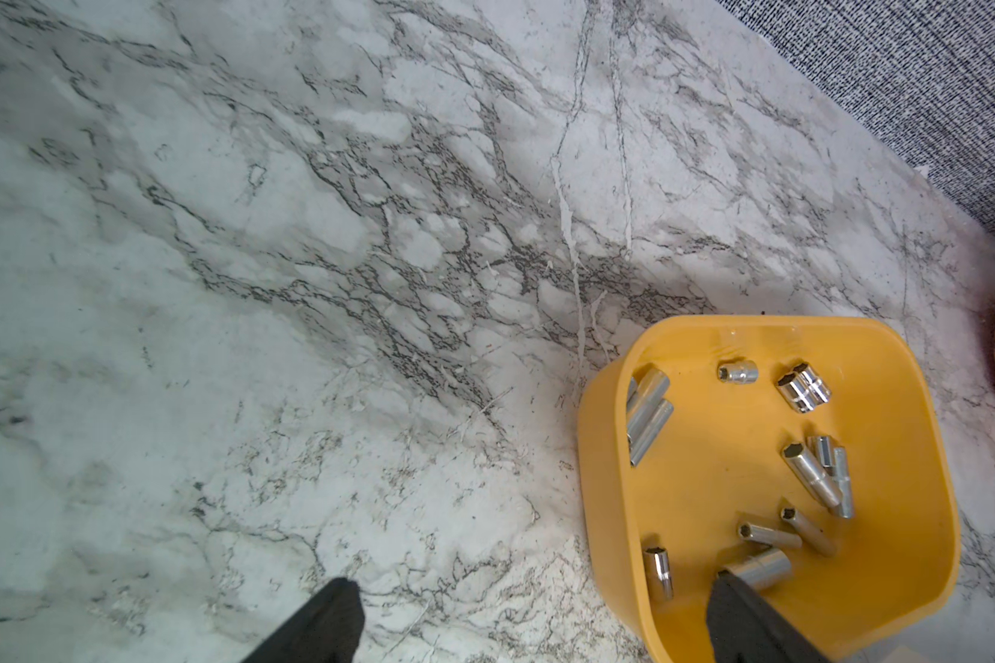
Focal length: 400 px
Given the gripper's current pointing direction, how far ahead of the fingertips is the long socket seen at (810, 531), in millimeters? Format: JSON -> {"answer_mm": 135}
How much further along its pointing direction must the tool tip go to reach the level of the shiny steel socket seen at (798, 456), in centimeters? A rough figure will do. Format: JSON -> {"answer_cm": 16}
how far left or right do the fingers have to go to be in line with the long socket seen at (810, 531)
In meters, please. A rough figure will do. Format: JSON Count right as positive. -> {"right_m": 0.19}
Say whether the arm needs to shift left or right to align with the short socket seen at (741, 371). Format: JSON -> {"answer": "right"}
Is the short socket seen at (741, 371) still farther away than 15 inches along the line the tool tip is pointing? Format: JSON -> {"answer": false}
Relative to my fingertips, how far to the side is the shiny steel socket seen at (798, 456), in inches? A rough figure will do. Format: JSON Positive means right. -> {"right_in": 7}
